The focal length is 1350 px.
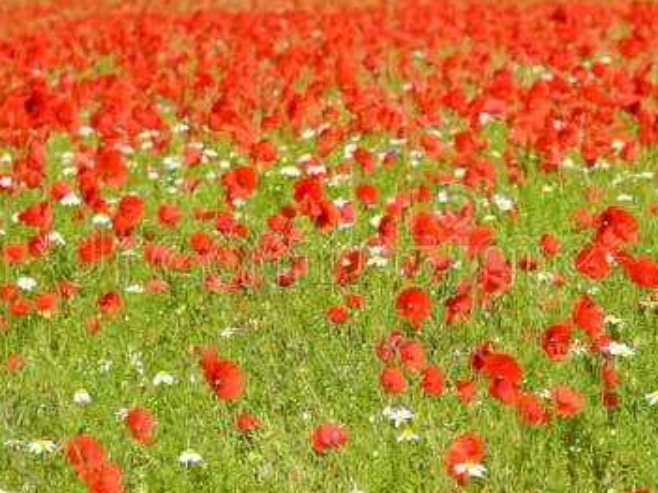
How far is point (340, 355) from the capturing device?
560 centimetres

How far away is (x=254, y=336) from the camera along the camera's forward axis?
5893 mm

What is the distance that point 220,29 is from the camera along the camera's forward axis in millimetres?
14582

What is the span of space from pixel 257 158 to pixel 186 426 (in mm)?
3102

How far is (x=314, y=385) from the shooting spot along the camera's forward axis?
5436 millimetres

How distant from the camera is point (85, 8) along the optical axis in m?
22.7

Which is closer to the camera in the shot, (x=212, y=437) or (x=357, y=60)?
(x=212, y=437)

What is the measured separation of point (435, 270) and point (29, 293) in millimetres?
2026

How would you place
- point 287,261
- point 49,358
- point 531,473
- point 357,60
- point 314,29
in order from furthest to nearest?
point 314,29 → point 357,60 → point 287,261 → point 49,358 → point 531,473

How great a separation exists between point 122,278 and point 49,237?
44 cm

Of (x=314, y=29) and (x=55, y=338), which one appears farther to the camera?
(x=314, y=29)

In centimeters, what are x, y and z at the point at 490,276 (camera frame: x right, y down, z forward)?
(66, 12, 550)

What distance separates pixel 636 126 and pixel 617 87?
38cm

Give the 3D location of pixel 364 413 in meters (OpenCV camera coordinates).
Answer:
(0.14, 0.63, 5.11)

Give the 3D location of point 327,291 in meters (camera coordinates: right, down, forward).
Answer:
(-0.01, 0.21, 6.27)

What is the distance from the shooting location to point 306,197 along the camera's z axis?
5.84 m

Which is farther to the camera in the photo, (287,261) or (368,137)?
(368,137)

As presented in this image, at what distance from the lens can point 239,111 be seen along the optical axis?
987cm

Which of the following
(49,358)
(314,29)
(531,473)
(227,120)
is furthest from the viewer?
(314,29)

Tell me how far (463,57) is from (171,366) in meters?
7.47

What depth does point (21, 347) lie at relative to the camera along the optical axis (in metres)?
6.03

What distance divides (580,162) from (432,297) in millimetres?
3014

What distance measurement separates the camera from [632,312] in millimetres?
5802
